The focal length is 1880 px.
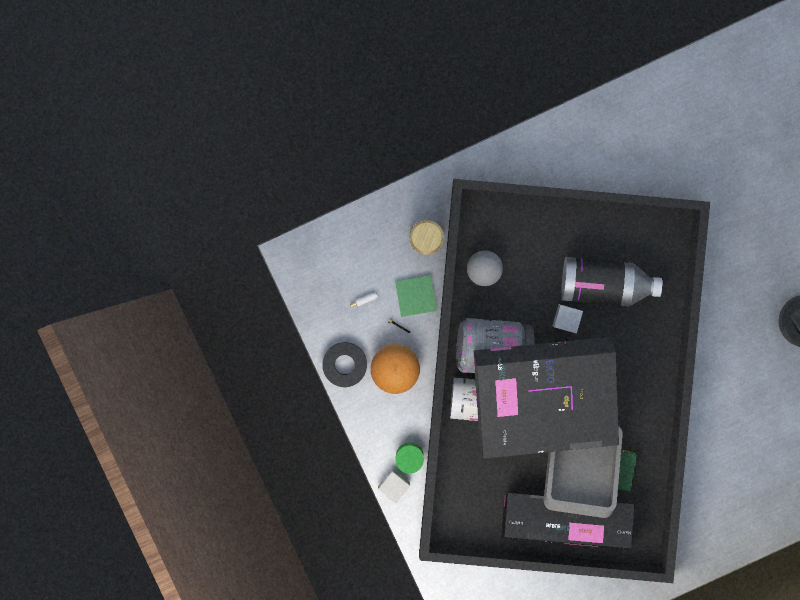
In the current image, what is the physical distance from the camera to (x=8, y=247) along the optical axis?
3824 mm

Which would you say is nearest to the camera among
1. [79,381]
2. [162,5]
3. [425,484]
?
[79,381]

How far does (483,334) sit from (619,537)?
385mm

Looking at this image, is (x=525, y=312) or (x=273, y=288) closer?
(x=525, y=312)

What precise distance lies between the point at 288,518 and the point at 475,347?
1.07m

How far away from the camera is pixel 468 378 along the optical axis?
9.876ft

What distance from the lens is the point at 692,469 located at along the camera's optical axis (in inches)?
118.84

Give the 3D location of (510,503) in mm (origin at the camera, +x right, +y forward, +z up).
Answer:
(173, 2947, -319)

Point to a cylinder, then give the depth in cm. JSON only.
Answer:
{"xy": [409, 457], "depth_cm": 297.4}

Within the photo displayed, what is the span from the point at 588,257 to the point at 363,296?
364 mm

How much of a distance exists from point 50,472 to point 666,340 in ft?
4.73

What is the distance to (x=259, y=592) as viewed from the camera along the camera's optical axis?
3.18 metres

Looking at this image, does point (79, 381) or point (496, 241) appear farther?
point (496, 241)

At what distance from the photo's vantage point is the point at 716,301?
3.01 m

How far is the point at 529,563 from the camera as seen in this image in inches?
116.14

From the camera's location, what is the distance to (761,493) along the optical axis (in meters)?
3.02

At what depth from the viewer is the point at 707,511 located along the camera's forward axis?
3021 mm

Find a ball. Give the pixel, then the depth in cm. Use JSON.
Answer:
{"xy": [484, 268], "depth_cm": 294.6}

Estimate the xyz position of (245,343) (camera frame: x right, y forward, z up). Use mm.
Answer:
(-314, 3831, -89)
